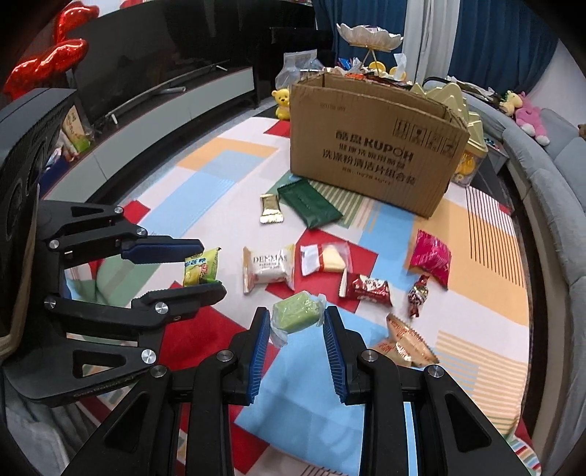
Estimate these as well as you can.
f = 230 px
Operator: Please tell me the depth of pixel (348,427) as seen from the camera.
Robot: approx. 15.6 centimetres
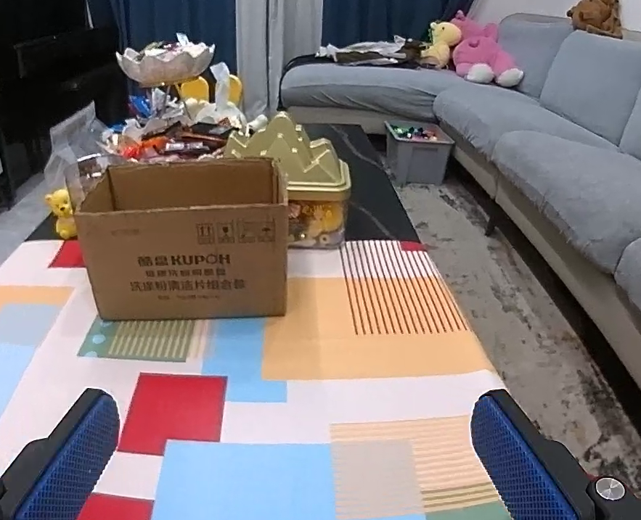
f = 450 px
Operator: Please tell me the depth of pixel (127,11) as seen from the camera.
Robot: approx. 236.0 centimetres
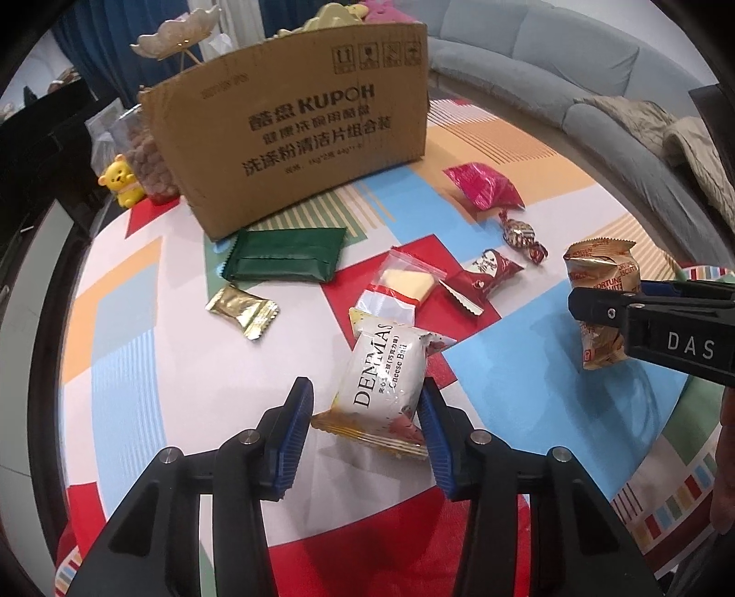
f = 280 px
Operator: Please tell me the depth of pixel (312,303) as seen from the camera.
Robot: approx. 18.8 centimetres
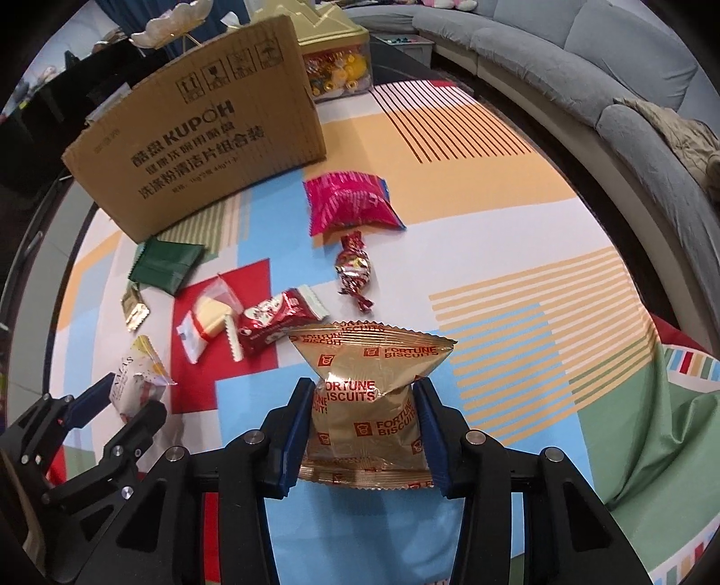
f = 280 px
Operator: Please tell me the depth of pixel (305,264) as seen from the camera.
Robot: approx. 19.3 centimetres
